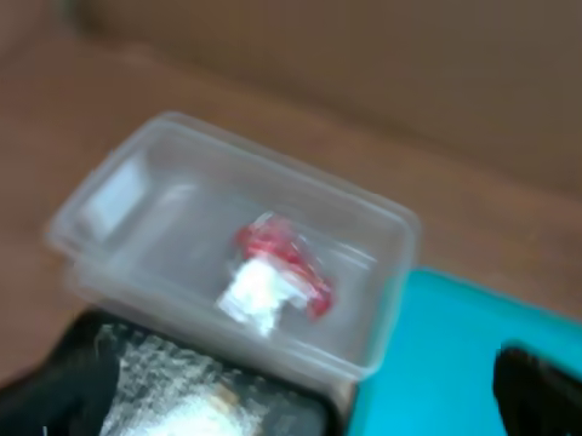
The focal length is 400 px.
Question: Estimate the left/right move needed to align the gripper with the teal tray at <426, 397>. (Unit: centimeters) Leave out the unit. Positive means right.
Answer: +13

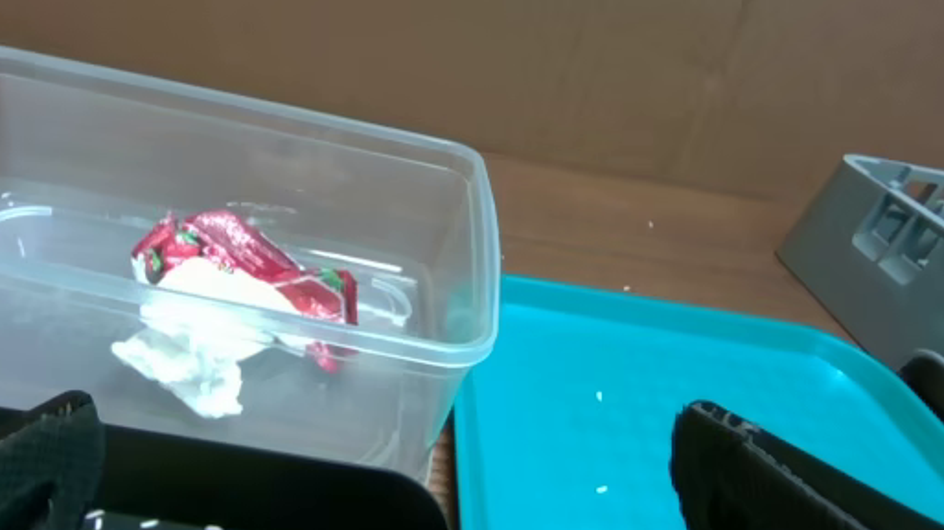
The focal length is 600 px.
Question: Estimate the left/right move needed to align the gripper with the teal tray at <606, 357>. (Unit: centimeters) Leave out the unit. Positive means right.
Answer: +14

